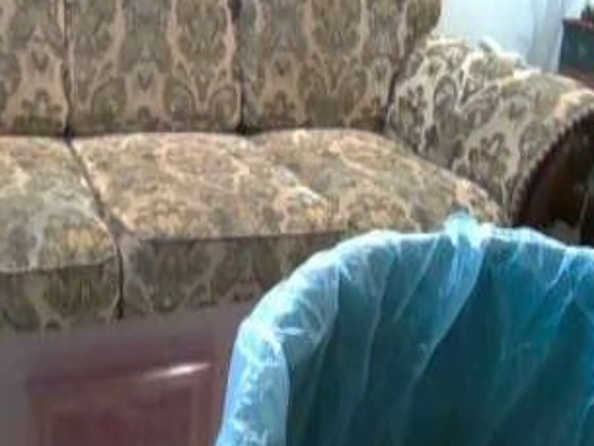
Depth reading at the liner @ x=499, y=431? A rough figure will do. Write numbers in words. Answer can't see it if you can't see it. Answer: Thirty-one centimetres.
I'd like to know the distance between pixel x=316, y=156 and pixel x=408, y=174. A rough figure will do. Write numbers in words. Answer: Twenty-five centimetres.
